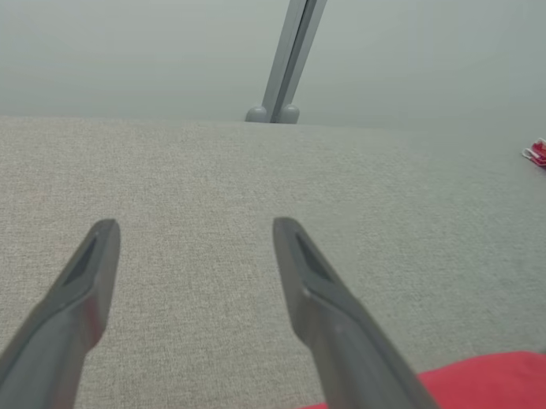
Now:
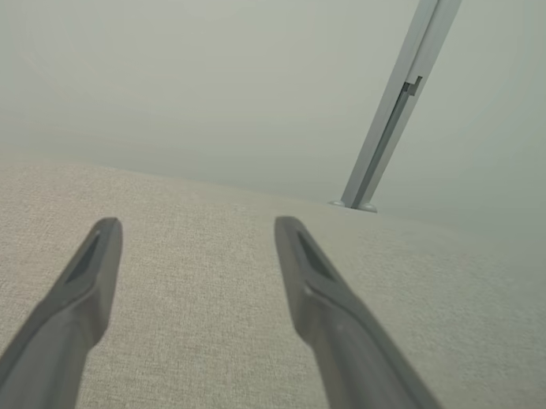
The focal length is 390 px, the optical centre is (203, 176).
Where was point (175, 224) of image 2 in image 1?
[50, 188]
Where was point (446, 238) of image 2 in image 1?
[364, 145]
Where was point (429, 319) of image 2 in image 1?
[343, 256]
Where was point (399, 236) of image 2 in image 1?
[314, 154]
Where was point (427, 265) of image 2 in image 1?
[342, 185]
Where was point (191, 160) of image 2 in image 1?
[90, 81]
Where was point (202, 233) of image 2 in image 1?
[84, 194]
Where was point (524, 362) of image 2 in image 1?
[438, 286]
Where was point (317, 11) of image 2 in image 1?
out of view
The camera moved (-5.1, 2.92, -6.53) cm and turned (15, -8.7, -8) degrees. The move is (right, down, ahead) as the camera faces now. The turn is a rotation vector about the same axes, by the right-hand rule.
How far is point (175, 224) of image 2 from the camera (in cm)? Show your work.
Same point in image 1: (50, 188)
Lens distortion: small
Corrected for the turn = (50, 188) rotated by (-15, 8.7, 8) degrees = (104, 273)
Shift in x = 104 - 175 = -71 px
Pixels from centre = 104 - 203 = -99 px
Depth = (focal length * move right - pixels from centre * move ahead) / shift = (390 * (-5.1) - (-99) * (-6.53)) / (-71) = (-1989 - 646.47) / (-71) = -2635.47 / (-71) = 37.1 cm
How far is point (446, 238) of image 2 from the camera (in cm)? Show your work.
Same point in image 1: (364, 145)
Lens distortion: small
Corrected for the turn = (364, 145) rotated by (-15, 8.7, 8) degrees = (439, 279)
Shift in y = 279 - 238 = 41 px
Pixels from centre = 279 - 176 = 103 px
Depth = (focal length * move down - pixels from centre * move ahead) / shift = (390 * 2.92 - 103 * (-6.53)) / 41 = (1138.8 - (-672.59)) / 41 = 1811.39 / 41 = 44.2 cm
